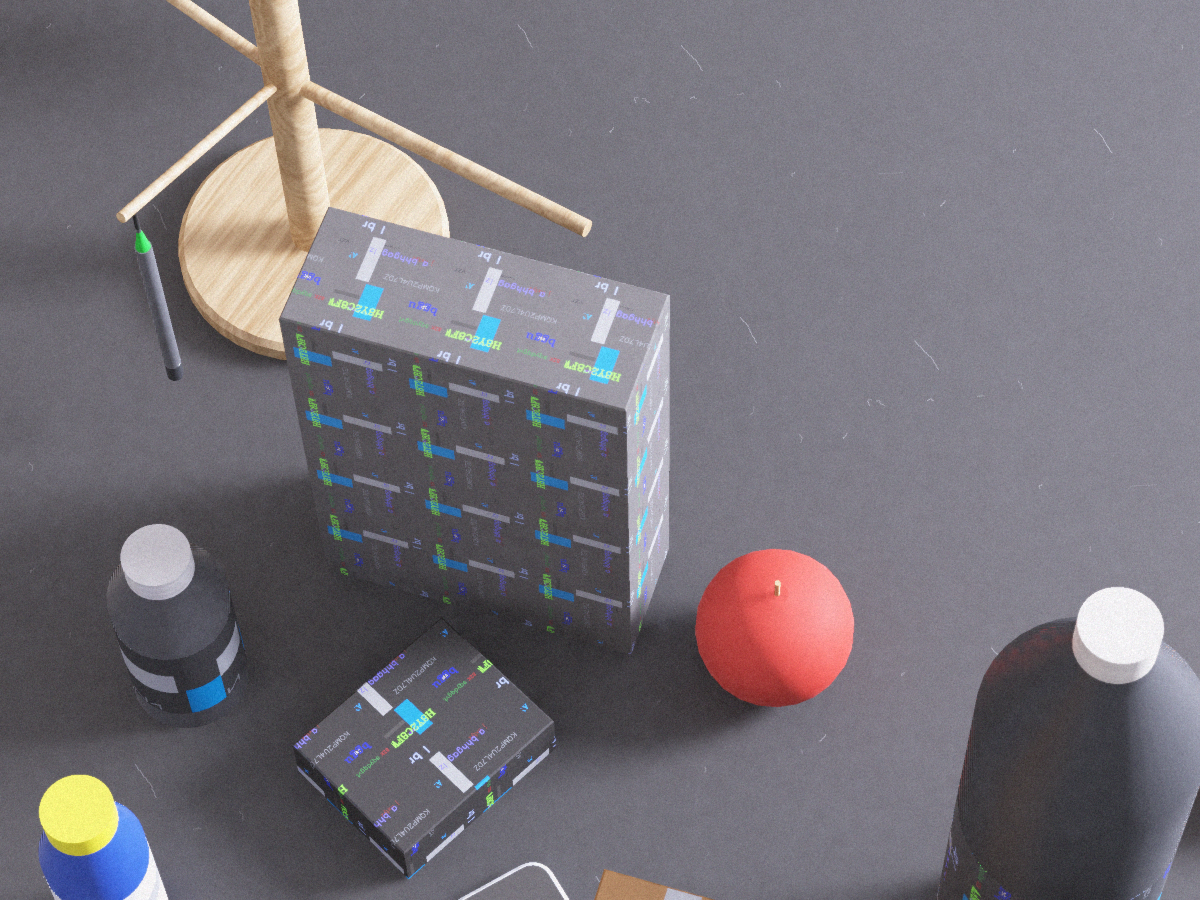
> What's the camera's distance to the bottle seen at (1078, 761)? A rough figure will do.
1.1 meters
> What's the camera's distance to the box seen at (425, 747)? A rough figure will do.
1.4 meters
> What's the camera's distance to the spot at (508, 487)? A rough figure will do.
1.3 meters
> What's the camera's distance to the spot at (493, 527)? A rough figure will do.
1.4 meters
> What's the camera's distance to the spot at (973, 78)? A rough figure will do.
1.6 meters
